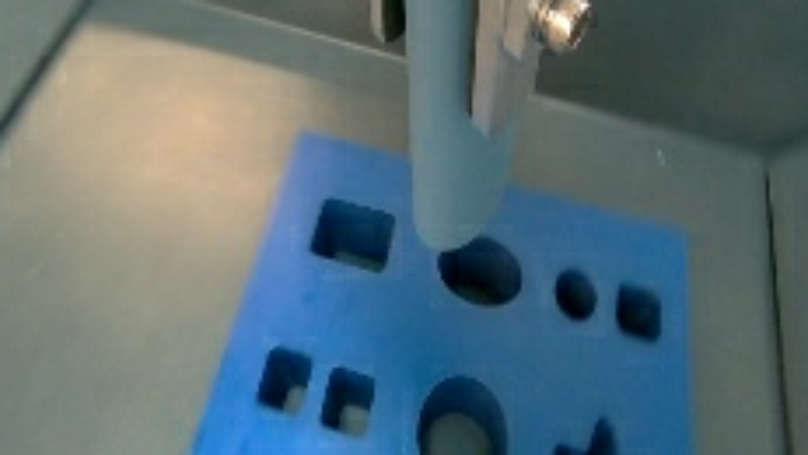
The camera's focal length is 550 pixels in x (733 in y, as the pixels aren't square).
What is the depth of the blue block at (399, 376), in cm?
27.2
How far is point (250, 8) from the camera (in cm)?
43.8
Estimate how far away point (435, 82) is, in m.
0.14
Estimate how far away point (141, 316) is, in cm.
33.0
